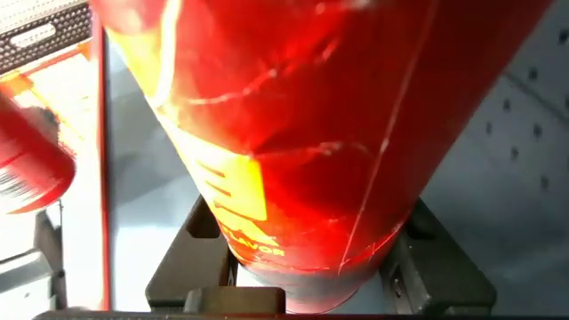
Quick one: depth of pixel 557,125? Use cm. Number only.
16.9
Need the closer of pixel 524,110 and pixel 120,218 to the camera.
pixel 524,110
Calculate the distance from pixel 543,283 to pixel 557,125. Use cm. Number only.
9.5
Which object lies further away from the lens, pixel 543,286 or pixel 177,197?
pixel 177,197
